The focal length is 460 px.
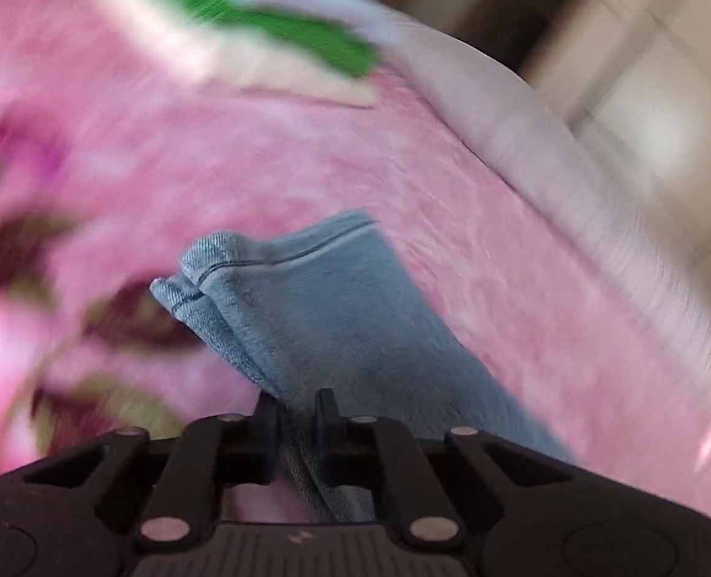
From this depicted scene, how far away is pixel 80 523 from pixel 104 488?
0.011 meters

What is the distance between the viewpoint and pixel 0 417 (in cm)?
11.7

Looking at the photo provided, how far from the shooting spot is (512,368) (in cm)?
33.9

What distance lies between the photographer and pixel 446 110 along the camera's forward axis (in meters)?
0.709

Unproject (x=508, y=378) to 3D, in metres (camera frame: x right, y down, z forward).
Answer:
(0.116, 0.067, 0.327)

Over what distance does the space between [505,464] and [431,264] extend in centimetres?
30.4

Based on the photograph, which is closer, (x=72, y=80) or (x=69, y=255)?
(x=69, y=255)

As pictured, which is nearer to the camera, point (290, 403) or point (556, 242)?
point (290, 403)

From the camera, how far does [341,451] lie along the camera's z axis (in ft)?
0.329

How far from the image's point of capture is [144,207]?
23.5 centimetres

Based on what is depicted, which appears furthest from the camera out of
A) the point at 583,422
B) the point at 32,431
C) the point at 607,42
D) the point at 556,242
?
the point at 607,42

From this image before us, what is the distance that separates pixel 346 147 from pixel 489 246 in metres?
0.185

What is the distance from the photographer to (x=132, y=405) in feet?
0.497

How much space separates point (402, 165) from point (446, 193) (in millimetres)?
64

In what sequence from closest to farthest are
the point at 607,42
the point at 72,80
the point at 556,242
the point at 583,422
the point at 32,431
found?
the point at 32,431, the point at 72,80, the point at 583,422, the point at 556,242, the point at 607,42

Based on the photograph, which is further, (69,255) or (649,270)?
(649,270)

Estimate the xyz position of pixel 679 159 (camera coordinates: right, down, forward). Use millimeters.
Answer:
(1459, -562, 1590)

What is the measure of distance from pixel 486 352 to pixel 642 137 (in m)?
1.912

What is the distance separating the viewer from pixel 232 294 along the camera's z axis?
0.603ft

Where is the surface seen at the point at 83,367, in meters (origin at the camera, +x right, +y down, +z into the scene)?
(-0.103, 0.031, 0.149)

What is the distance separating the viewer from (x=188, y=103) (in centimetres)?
34.0

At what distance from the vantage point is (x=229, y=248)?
19.6 cm
